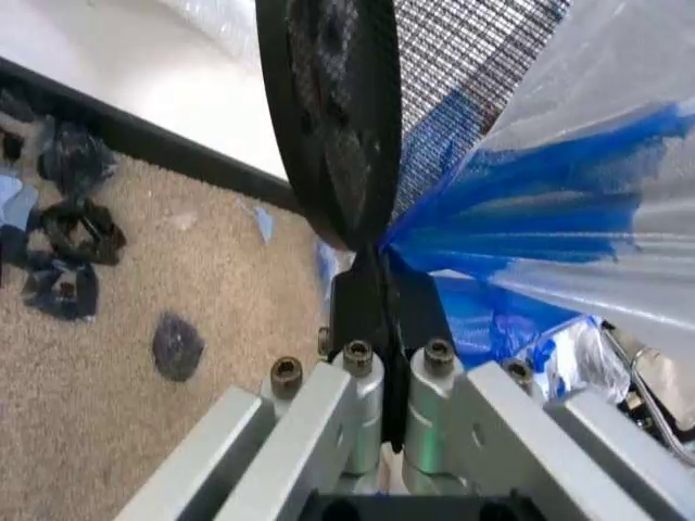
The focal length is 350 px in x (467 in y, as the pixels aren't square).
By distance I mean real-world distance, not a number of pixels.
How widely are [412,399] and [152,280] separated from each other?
1.342ft

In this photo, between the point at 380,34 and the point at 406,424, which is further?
the point at 380,34

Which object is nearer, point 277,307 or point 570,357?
point 277,307

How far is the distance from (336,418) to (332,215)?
0.438 feet

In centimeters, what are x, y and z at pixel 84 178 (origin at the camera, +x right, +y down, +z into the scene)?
(-29.1, -6.9, 38.8)

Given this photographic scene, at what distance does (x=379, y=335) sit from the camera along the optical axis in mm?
101

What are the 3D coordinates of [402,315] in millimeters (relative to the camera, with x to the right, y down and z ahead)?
(17, 12, 107)

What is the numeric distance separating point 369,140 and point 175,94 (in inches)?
10.88

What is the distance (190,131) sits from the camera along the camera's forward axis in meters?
0.465

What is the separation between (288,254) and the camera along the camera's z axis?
0.638 meters

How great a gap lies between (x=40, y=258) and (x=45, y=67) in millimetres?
141

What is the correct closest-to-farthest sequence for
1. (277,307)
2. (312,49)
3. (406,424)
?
(406,424) < (312,49) < (277,307)

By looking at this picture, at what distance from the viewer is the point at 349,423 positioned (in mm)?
79

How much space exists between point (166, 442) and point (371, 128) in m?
0.319

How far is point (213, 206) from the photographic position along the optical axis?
1.754ft

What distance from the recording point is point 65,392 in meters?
0.315

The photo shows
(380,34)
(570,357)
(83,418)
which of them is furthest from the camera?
(570,357)

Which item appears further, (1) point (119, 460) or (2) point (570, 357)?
(2) point (570, 357)

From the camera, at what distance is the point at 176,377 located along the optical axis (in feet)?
1.309

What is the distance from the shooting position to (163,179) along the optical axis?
18.73 inches

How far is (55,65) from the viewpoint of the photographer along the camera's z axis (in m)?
0.345

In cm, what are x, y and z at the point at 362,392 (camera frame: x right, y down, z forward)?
(0.4, 2.4, 8.6)

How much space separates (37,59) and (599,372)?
4.033 ft
